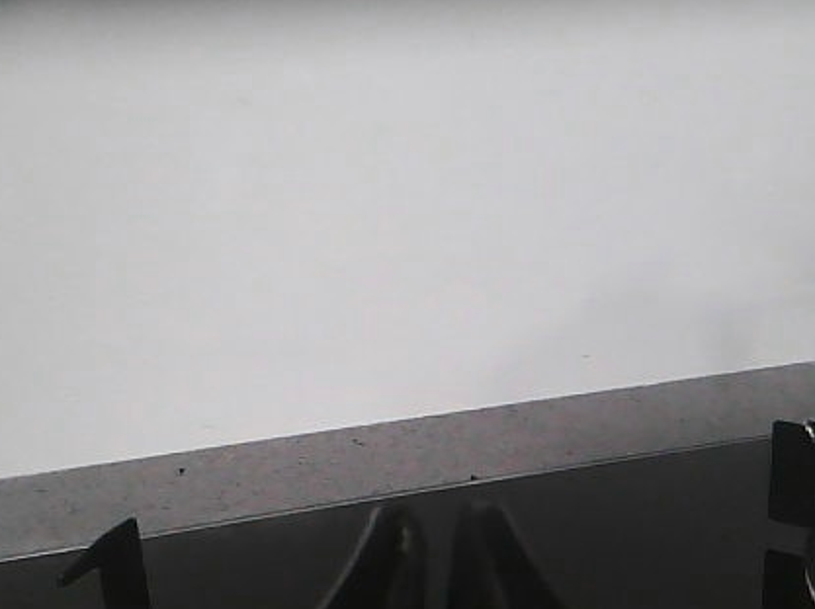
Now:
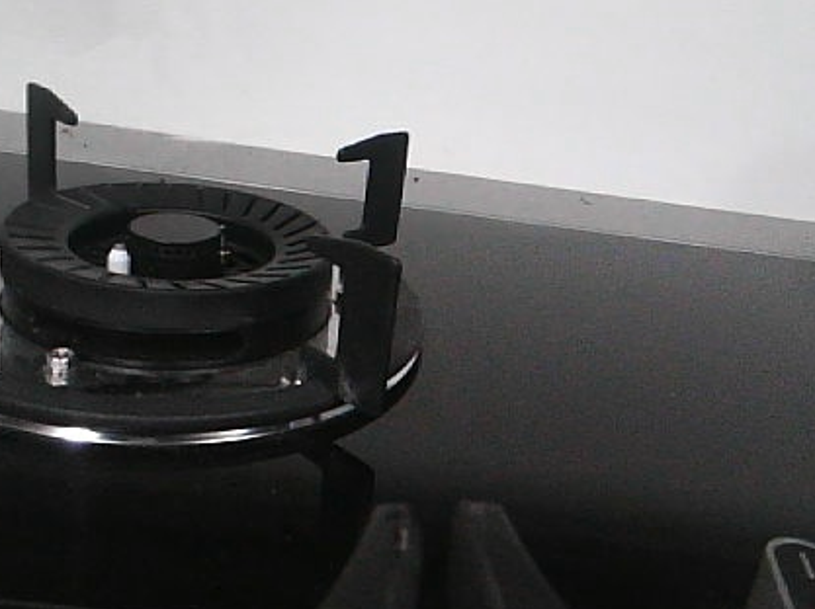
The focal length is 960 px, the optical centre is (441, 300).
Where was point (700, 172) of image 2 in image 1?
[461, 379]
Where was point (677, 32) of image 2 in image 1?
[401, 265]
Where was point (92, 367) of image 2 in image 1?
out of view
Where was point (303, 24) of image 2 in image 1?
[24, 350]
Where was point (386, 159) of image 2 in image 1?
[116, 555]
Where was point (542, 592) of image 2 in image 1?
on the gripper
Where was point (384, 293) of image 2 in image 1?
out of view
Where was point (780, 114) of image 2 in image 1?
[517, 310]
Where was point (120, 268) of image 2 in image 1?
out of view
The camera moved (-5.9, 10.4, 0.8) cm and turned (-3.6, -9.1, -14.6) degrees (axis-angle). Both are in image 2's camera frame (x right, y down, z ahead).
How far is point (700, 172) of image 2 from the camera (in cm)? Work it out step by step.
Match in image 1: (461, 379)
Lens distortion: small
Corrected for the turn = (461, 379) rotated by (3.6, 9.1, 14.6) degrees = (600, 342)
Parallax in y = 342 - 172 = 170 px
Pixels from centre = 342 - 300 = 42 px
Depth = (focal length · move down - pixels from centre · move ahead) / parallax = (960 · 10.4 - 42 · 0.8) / 170 = (9984 - 33.6) / 170 = 9950.4 / 170 = 58.5 cm
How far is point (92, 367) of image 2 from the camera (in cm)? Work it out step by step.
Match in image 1: out of view, so can't triangulate
Depth ≈ 28.2 cm
